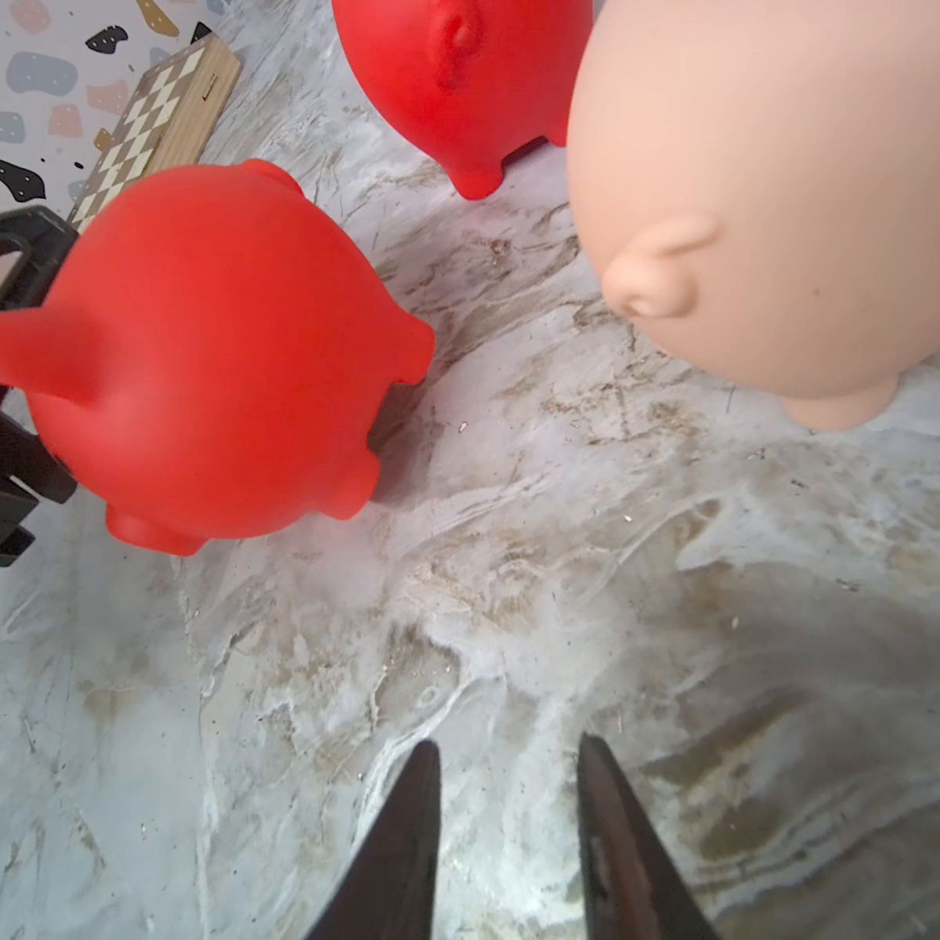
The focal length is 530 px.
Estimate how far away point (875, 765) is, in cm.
11.6
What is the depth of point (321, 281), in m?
0.150
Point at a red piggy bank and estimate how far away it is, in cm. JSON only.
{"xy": [219, 341], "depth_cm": 13.6}
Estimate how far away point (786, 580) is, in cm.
13.6
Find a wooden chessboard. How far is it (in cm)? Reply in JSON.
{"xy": [168, 122], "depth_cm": 42.7}
